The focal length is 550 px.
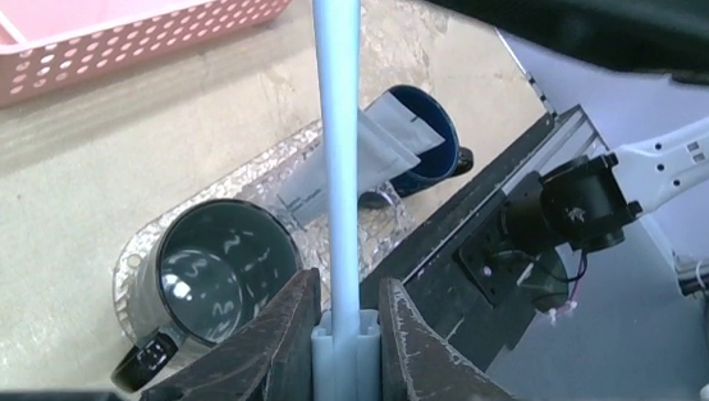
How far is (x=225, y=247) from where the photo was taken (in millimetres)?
382

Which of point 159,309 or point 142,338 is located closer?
point 159,309

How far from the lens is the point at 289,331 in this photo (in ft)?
0.330

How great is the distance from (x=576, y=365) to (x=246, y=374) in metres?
0.590

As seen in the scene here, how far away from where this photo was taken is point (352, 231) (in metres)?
0.124

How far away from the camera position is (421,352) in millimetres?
90

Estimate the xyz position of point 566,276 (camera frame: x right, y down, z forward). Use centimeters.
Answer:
(24.0, 8.5, 61.5)

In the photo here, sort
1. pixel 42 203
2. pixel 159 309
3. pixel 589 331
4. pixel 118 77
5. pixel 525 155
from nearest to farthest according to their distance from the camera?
1. pixel 159 309
2. pixel 42 203
3. pixel 118 77
4. pixel 589 331
5. pixel 525 155

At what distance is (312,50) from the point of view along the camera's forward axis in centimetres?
56.8

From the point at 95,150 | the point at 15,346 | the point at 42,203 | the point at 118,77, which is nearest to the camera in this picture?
the point at 15,346

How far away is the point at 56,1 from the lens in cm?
41.9

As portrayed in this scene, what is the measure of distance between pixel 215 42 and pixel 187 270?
0.213 metres

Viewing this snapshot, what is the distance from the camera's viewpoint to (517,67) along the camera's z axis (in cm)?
75.7

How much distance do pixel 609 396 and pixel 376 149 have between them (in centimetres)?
46.8

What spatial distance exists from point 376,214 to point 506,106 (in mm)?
288

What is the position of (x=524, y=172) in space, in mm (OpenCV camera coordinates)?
(209, -35, 671)

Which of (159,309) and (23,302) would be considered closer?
(159,309)

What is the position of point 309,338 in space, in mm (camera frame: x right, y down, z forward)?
(-8, 24, 97)

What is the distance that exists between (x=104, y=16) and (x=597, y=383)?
1.973 ft

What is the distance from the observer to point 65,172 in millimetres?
381

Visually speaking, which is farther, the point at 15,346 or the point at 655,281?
the point at 655,281

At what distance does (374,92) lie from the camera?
0.578 meters

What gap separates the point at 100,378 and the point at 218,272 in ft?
0.318
